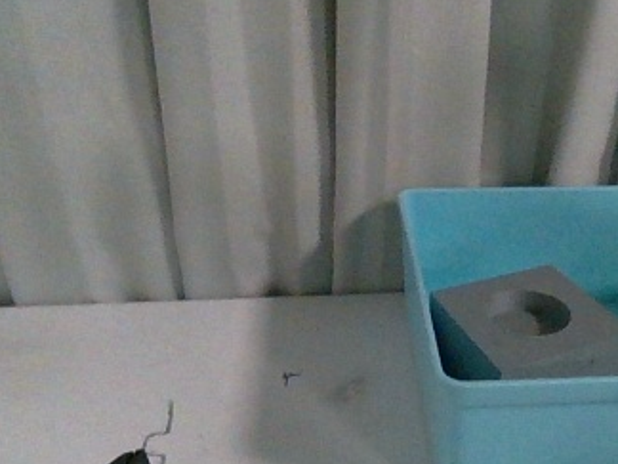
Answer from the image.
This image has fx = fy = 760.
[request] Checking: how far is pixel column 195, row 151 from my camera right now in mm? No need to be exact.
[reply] 561 mm
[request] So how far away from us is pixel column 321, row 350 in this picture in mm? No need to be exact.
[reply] 568 mm
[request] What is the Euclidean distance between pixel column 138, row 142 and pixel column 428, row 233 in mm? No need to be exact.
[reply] 224 mm
